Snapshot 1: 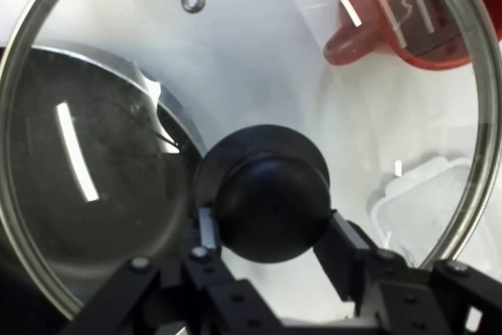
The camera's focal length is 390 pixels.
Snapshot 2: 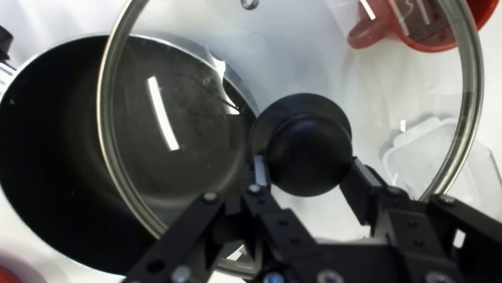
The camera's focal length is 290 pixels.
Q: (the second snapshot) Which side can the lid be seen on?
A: right
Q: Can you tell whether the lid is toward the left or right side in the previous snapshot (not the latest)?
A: right
